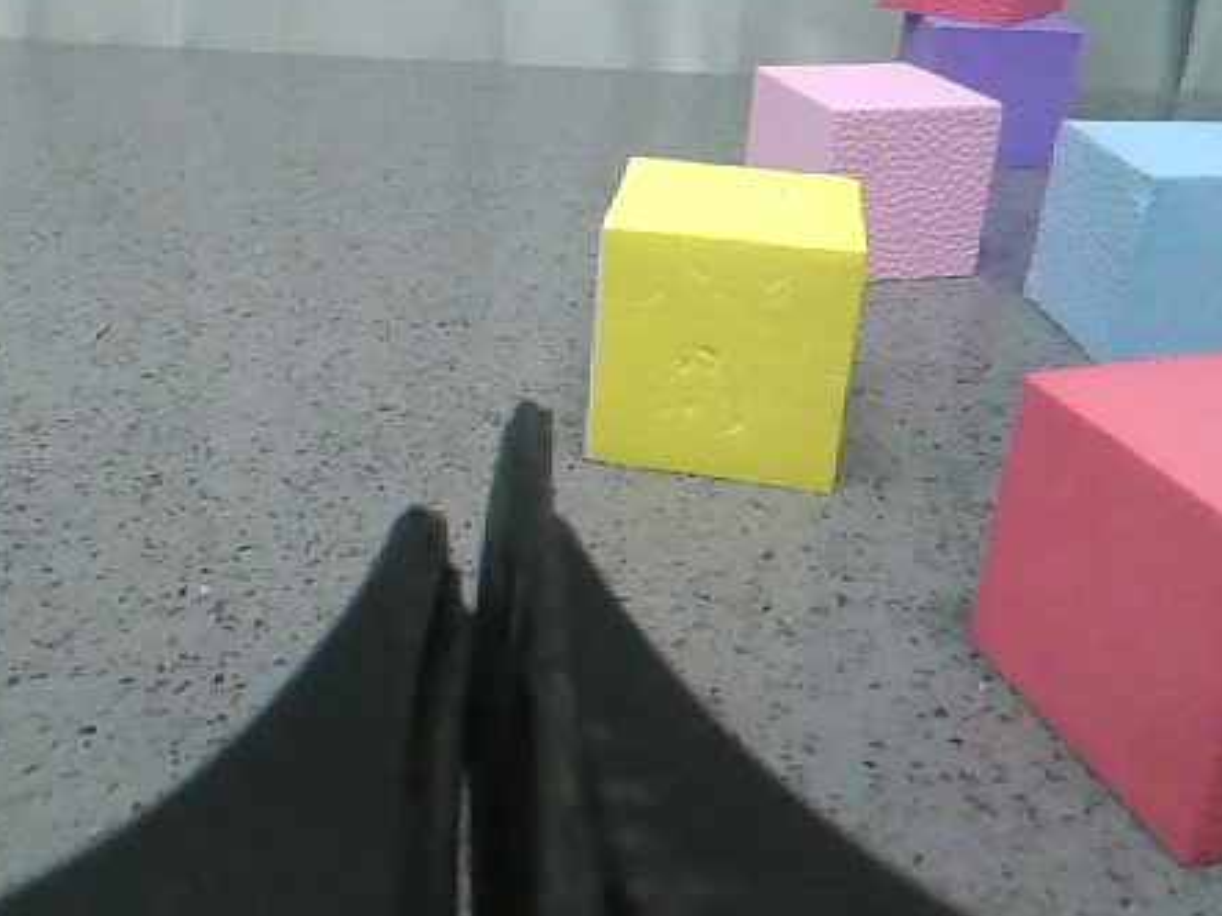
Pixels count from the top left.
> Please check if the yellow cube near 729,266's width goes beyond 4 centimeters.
Yep
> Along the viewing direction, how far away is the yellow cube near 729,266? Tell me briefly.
It's roughly 30.7 centimeters from the lens.
